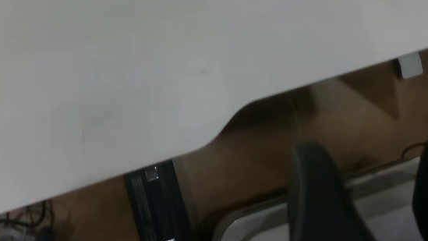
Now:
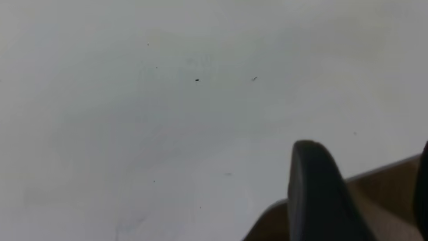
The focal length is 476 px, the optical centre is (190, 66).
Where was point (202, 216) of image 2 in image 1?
[174, 114]
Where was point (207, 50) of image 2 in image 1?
out of view
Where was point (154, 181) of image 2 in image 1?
[124, 77]
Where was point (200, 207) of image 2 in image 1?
[173, 105]
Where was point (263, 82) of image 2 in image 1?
out of view
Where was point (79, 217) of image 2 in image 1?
[42, 112]
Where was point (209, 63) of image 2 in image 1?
out of view
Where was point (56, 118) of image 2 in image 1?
[8, 2]
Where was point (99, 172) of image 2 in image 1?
[62, 66]
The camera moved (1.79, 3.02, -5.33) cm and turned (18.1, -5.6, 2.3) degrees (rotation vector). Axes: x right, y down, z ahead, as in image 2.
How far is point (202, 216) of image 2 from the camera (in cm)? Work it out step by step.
Same point in image 1: (174, 114)
Lens distortion: small
Without the rotation = (174, 114) rotated by (-18.1, 5.6, -2.3) degrees = (227, 277)
Parallax in y = 277 - 216 = 61 px
Pixels from centre = 277 - 66 = 211 px
Depth = (focal length * move down - pixels from centre * move ahead) / parallax = (476 * 3.02 - 211 * (-5.33)) / 61 = (1437.52 - (-1124.63)) / 61 = 2562.15 / 61 = 42.0 cm
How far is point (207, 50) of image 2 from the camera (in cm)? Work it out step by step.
Same point in image 1: out of view, so can't triangulate
Estimated depth ~ 49.2 cm
